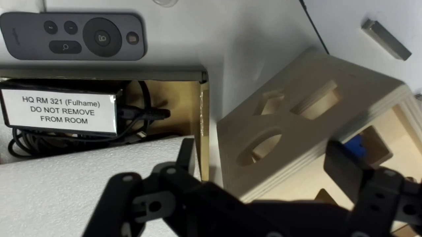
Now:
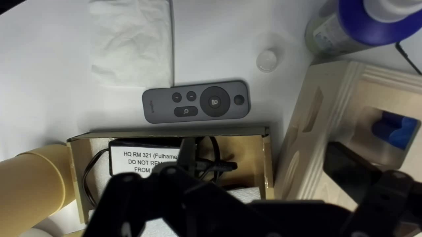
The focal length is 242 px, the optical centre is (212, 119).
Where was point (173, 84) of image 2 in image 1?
[44, 9]
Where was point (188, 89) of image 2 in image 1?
[65, 18]
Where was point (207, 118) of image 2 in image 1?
[94, 57]
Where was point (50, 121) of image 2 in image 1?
out of view
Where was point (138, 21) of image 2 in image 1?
out of view
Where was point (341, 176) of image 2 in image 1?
on the gripper
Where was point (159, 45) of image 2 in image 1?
out of view
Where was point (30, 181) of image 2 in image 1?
out of view
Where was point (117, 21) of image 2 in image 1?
out of view
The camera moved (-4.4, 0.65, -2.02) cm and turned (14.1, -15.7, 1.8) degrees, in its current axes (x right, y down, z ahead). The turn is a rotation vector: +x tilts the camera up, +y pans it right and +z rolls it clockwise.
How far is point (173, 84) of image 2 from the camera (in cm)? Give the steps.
In image 1: (44, 9)
Lens distortion: small
With the camera's turn undone = (44, 9) rotated by (-14.1, 15.7, -1.8) degrees = (134, 87)
Shift in x = 134 - 173 = -39 px
Pixels from centre = 134 - 212 = -78 px
Depth = (focal length * move right - pixels from centre * move ahead) / shift = (242 * (-4.4) - (-78) * (-2.02)) / (-39) = (-1064.8 - 157.56) / (-39) = -1222.36 / (-39) = 31.3 cm
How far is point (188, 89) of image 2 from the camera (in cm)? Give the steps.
In image 1: (65, 18)
Lens distortion: small
With the camera's turn undone = (65, 18) rotated by (-14.1, 15.7, -1.8) degrees = (149, 93)
Shift in x = 149 - 188 = -39 px
Pixels from centre = 149 - 212 = -63 px
Depth = (focal length * move right - pixels from centre * move ahead) / shift = (242 * (-4.4) - (-63) * (-2.02)) / (-39) = (-1064.8 - 127.26) / (-39) = -1192.06 / (-39) = 30.6 cm
